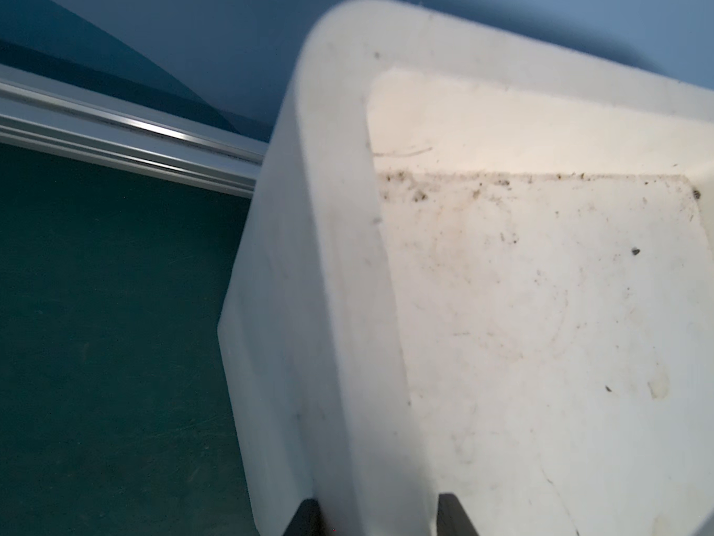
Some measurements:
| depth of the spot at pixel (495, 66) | 3.5 in |
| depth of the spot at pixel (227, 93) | 10.7 in |
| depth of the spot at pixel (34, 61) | 10.0 in |
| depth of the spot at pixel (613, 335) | 5.5 in |
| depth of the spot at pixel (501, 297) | 4.7 in |
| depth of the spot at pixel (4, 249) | 10.5 in |
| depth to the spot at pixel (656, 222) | 6.7 in |
